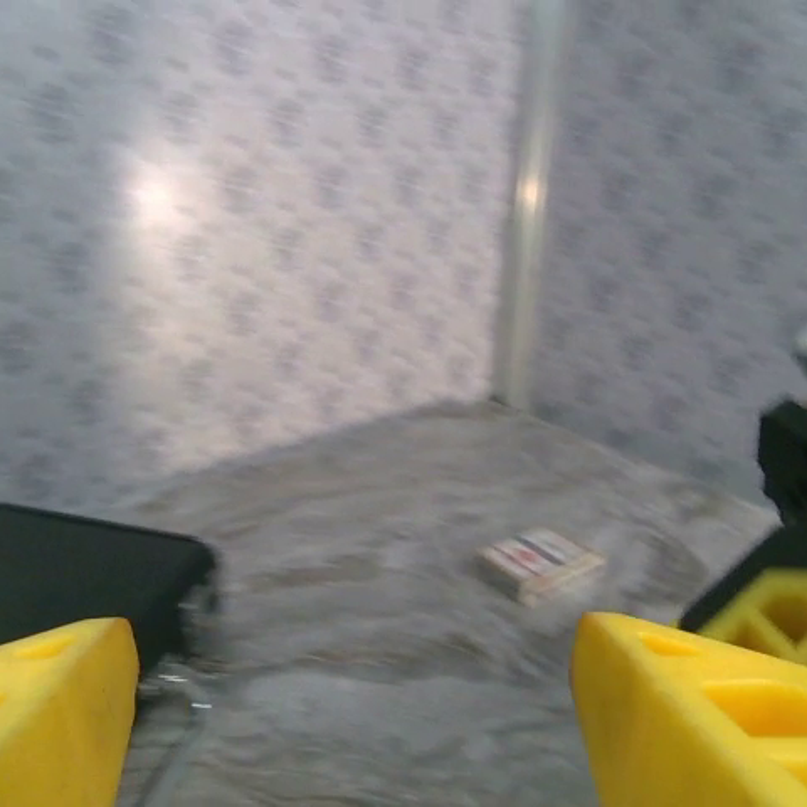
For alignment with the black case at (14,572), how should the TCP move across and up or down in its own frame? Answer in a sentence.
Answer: It's 22.2cm to the left and 21.7cm down in the gripper's frame.
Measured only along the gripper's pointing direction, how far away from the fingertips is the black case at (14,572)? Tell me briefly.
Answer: Around 27.4cm to go.
